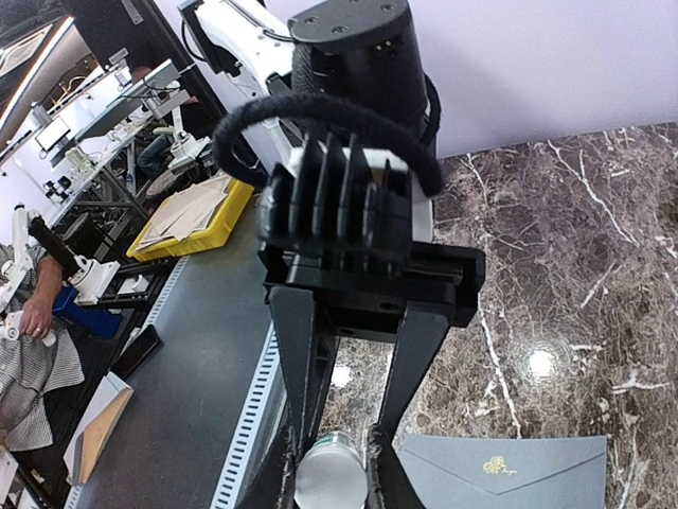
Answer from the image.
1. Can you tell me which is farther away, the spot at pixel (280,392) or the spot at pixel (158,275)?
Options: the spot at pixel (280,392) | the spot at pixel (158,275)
the spot at pixel (158,275)
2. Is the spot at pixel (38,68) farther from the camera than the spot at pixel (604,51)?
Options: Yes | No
Yes
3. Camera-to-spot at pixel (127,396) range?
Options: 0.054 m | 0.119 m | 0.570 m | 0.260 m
0.570 m
